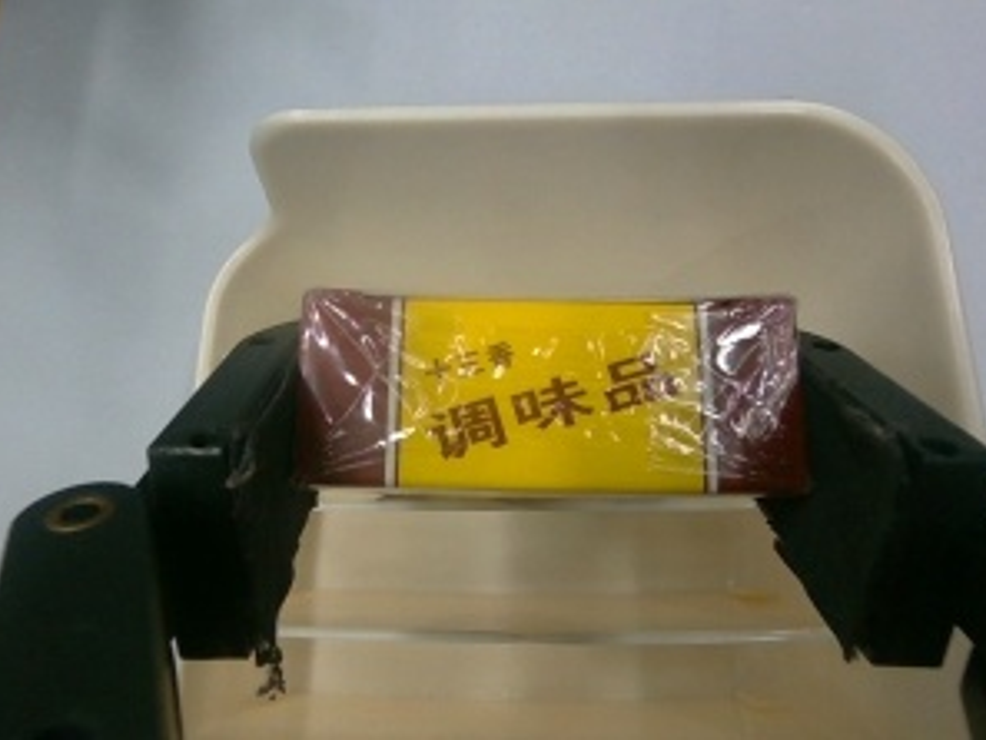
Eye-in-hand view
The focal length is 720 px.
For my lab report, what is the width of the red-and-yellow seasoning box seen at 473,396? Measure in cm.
1.8 cm
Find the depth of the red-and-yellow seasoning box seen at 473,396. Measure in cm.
6.9 cm
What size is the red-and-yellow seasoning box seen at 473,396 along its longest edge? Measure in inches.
1.9 in
